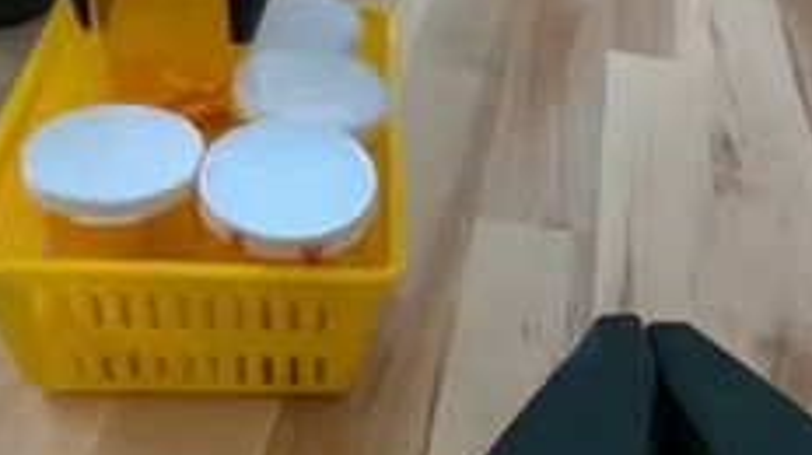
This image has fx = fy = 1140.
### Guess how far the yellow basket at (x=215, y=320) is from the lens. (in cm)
29.5 cm

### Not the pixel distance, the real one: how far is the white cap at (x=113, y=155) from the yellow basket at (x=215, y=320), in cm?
5.0 cm

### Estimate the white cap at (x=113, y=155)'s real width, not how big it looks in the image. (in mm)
43 mm

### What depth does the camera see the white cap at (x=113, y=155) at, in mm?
293 mm

